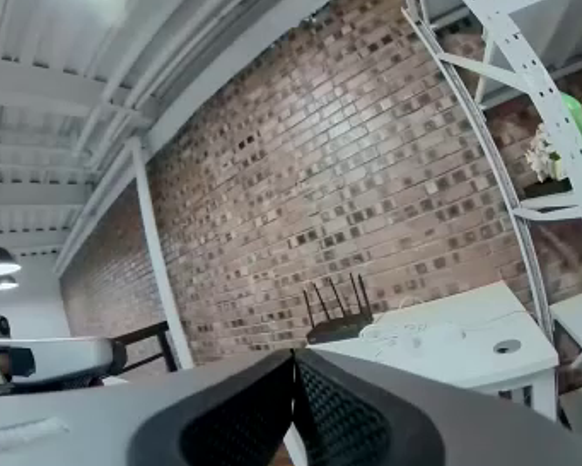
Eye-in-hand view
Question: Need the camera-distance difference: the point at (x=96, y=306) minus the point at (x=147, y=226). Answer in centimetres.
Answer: approximately 137 cm

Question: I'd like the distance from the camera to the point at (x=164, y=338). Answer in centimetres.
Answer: approximately 178 cm

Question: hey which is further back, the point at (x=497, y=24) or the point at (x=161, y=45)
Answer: the point at (x=161, y=45)

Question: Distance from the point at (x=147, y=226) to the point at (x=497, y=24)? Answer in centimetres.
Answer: approximately 213 cm

